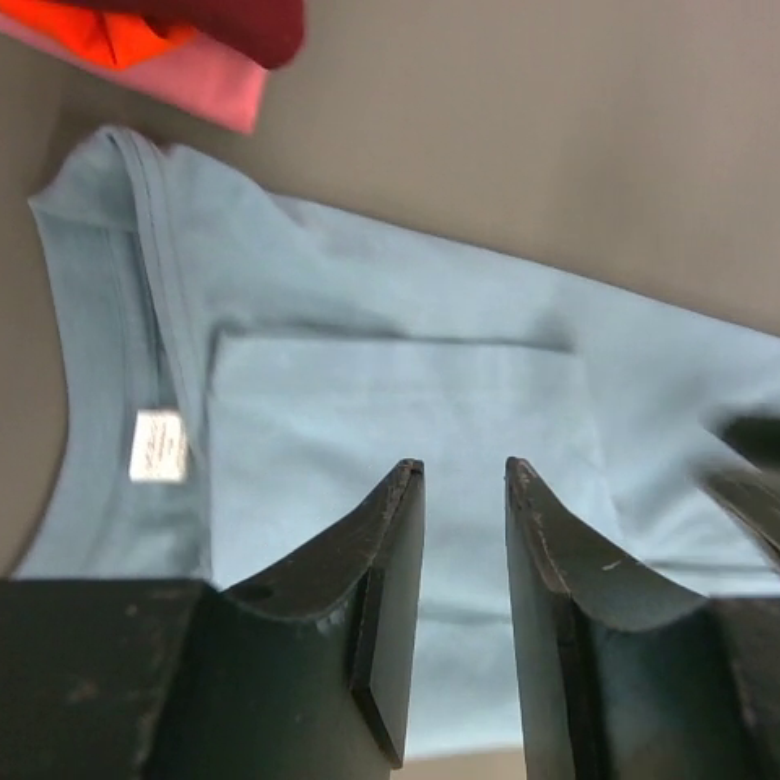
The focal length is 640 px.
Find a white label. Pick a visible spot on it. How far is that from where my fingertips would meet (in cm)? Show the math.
Where the fingertips would meet: at (462, 473), depth ≈ 14.9 cm
White label: at (160, 447), depth ≈ 22.3 cm
Forward = object depth − fingertip depth = 22.3 − 14.9 = 7.4 cm
Right of the fingertips ≈ -10.7 cm
Down from the fingertips ≈ 0.1 cm
Straight-line distance = √(forward² + right² + down²) = √(7.4² + (-10.7)² + 0.1²) = 13.0 cm
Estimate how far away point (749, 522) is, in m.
0.251
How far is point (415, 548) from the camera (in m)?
0.125
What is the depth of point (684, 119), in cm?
33.6
